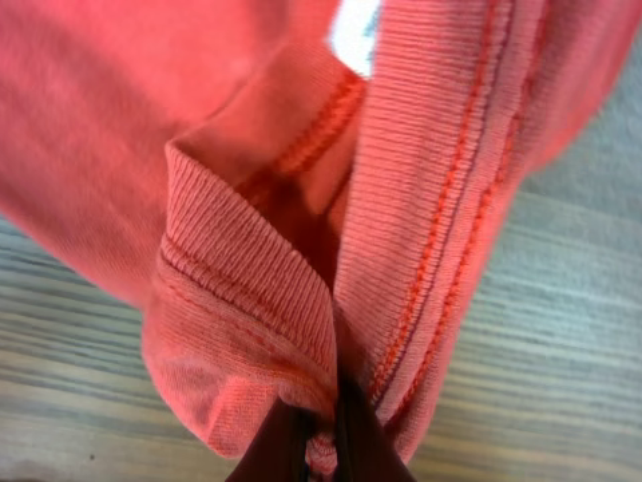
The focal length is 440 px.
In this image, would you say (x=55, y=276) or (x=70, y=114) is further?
(x=55, y=276)

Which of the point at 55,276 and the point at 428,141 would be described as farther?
the point at 55,276

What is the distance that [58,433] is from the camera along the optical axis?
24.1cm

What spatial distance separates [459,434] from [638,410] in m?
0.088

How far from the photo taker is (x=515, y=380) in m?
0.203

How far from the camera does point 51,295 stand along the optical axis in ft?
0.621

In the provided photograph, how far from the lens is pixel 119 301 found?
0.621ft

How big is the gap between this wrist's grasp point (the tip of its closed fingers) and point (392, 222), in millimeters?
47

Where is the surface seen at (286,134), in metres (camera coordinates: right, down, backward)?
(-0.011, -0.033, -0.136)

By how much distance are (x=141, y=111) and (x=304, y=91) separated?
0.054m

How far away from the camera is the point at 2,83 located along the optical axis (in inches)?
5.40

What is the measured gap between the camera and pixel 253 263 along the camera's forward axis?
11.2 cm

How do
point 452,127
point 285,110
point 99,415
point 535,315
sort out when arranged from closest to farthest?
point 452,127 → point 285,110 → point 535,315 → point 99,415

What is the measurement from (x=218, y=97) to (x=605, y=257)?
0.154 m

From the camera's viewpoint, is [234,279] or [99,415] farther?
[99,415]

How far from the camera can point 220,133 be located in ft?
0.446

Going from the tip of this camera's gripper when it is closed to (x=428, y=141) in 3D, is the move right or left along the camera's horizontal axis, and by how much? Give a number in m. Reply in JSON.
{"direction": "right", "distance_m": 0.027}

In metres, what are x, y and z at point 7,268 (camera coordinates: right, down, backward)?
(-0.132, 0.012, -0.183)

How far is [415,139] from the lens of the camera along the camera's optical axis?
0.112m

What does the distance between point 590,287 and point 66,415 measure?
0.264m

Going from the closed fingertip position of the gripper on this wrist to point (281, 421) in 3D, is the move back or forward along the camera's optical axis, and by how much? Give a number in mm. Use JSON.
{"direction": "back", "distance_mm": 23}

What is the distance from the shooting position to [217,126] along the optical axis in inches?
5.32

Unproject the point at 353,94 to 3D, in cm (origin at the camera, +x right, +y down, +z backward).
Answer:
(1.0, -4.4, -13.0)

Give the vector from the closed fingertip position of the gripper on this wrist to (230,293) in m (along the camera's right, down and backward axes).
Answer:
(-0.024, -0.021, -0.017)

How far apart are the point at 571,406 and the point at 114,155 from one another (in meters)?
0.232

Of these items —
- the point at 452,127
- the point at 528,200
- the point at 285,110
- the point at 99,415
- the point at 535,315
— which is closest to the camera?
the point at 452,127

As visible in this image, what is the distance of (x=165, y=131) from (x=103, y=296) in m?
0.087
